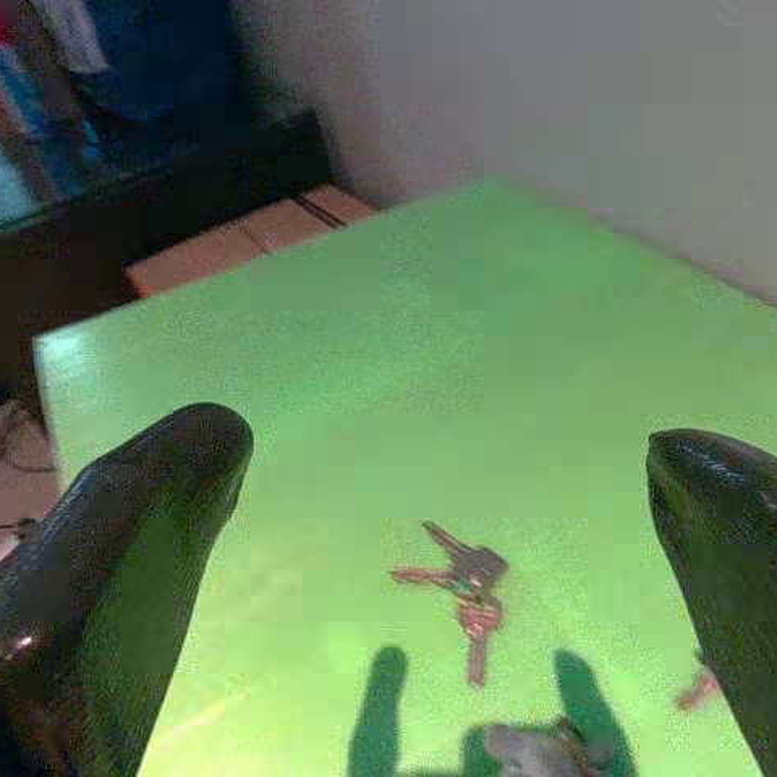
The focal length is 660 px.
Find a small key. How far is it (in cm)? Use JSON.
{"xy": [479, 619], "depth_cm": 29.8}
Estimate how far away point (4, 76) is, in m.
0.970
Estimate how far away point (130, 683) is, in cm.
7.1
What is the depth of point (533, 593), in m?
0.304
